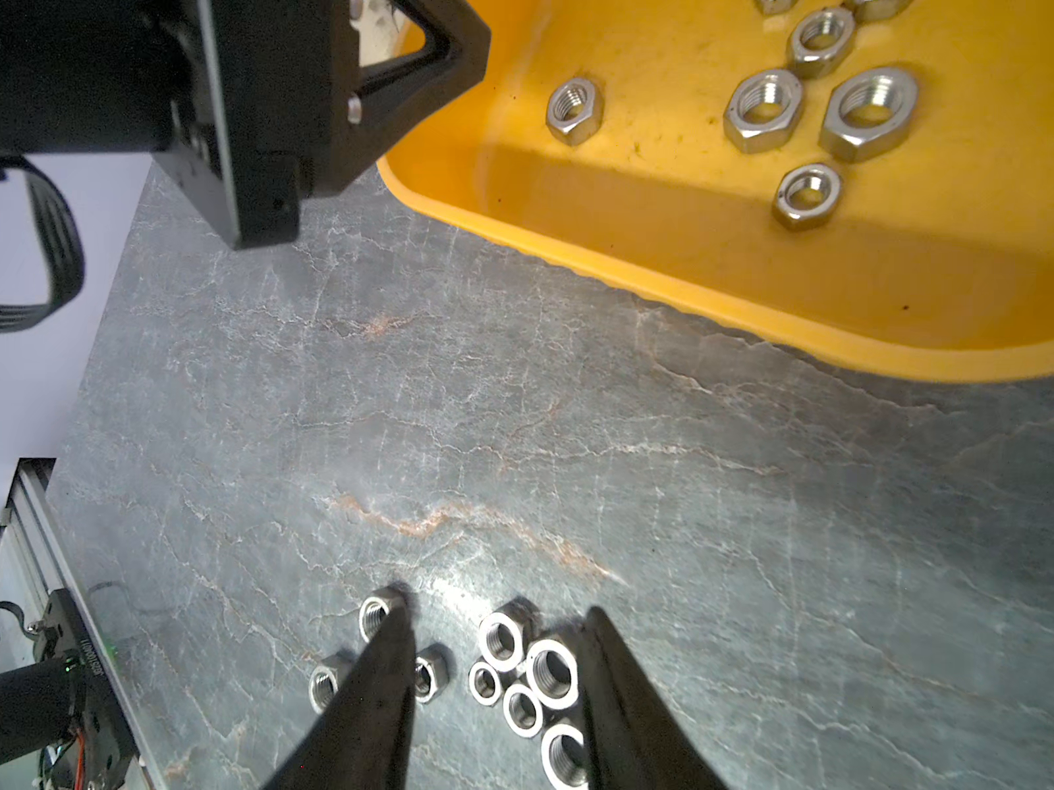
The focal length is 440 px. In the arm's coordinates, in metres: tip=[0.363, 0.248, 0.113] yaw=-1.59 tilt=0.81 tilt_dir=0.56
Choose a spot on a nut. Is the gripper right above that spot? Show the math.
Nut: pixel (872, 100)
Where the gripper would land: (613, 563)
Error right in the picture ≈ 0.097 m
Error up in the picture ≈ 0.149 m
Picture right, in the arm's axes = (cos(yaw), sin(yaw)) = (cos(-1.59), sin(-1.59)) = (-0.019, -1.000)
Picture up, in the arm's axes = (-sin(yaw), cos(yaw)) = (1.000, -0.019)
Move = error right × picture right + error up × picture up = 0.097 × (-0.019, -1.000) + 0.149 × (1.000, -0.019) = (0.147, -0.100) m
Target = tip + move = (0.363, 0.248) + (0.147, -0.100) = (0.510, 0.148) m
Length of the move = √(0.147² + (-0.100)²) = 0.178 m
Lined up (within 0.02 m)? 0.178 ≥ 0.02, so no
